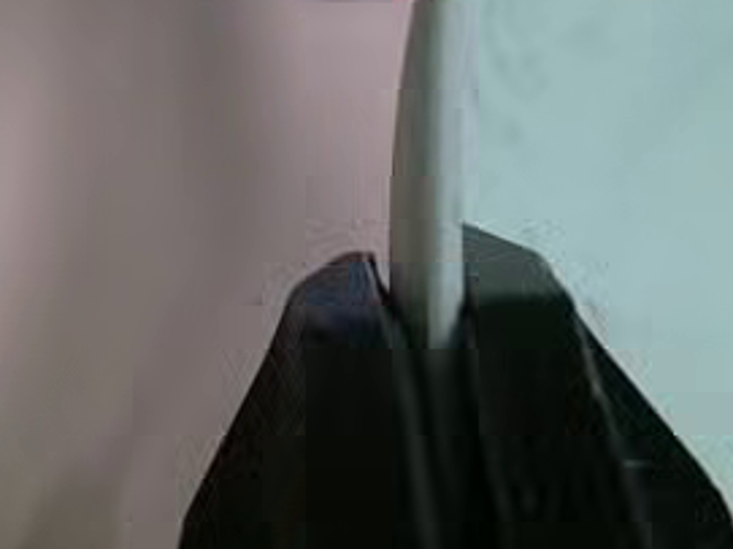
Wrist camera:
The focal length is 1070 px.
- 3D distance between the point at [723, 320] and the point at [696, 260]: 0.8 centimeters
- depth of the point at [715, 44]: 13.7 centimeters
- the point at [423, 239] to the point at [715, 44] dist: 7.7 centimeters
